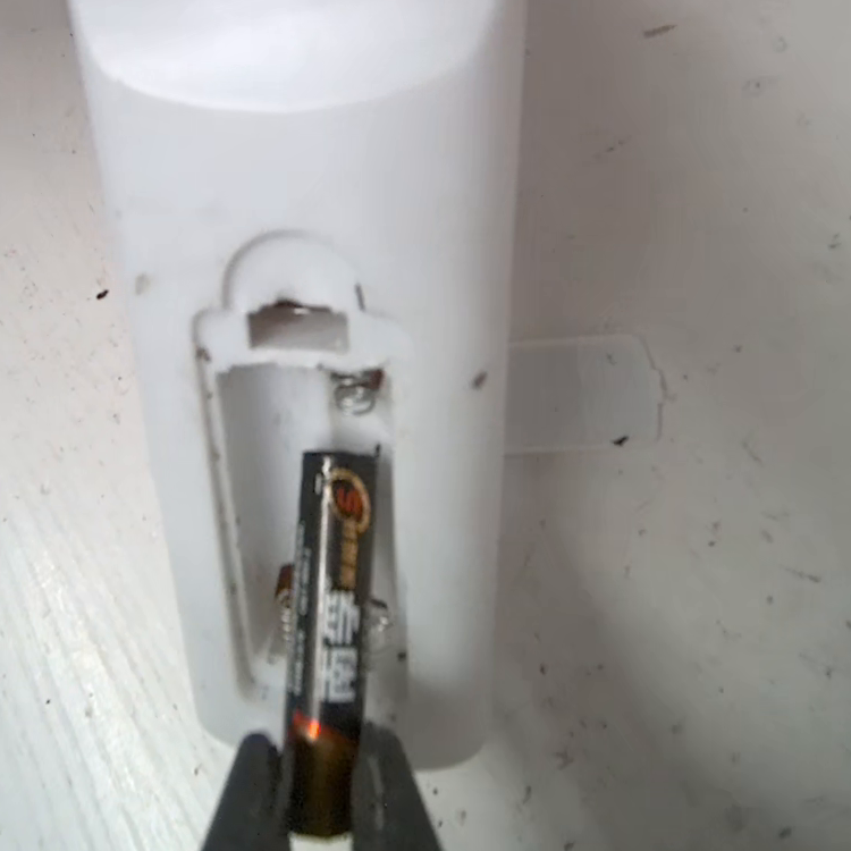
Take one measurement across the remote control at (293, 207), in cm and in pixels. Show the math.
Actual size ≈ 4.6 cm
Opposite edges: (105, 201), (514, 216)
Apparent size = √((514 - 105)² + (216 - 201)²) = 409 px
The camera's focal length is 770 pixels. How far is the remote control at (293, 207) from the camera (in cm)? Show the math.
Depth = focal length × actual size / apparent size = 770 × 4.6 / 409 = 8.7 cm
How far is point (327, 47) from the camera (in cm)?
7.7
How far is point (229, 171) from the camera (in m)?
0.08
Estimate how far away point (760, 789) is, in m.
0.14
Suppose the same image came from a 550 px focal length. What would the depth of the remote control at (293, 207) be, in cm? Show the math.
Depth = focal length × actual size / apparent size = 550 × 4.6 / 409 = 6.2 cm
